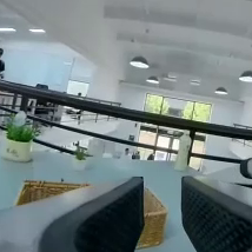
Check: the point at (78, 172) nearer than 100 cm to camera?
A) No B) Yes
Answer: B)
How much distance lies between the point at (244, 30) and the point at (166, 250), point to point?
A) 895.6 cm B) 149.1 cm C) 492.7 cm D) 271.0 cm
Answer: C)
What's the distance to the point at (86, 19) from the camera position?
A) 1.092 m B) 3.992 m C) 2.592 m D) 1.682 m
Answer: B)
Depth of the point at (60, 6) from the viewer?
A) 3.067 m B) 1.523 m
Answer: A)
